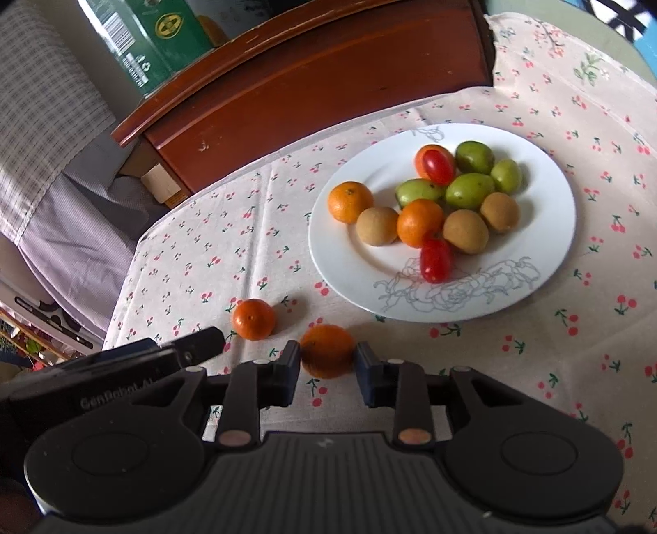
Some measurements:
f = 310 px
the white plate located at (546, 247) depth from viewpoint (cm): 15
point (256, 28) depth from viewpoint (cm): 22
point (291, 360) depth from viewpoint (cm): 11
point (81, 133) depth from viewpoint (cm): 41
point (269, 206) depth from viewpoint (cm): 31
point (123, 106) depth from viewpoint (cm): 55
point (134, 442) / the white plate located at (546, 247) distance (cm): 21
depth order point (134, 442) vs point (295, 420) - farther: point (295, 420)
